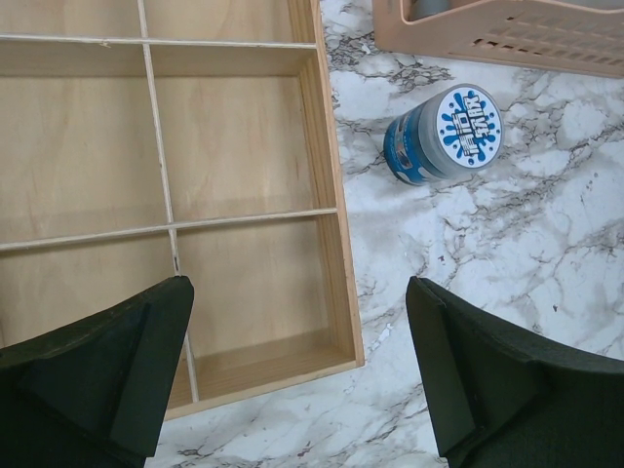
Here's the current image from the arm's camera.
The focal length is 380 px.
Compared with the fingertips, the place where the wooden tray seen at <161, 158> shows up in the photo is higher.
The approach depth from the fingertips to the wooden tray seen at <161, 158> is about 9.9 cm.
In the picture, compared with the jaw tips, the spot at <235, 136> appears higher.
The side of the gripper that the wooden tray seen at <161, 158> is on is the left.
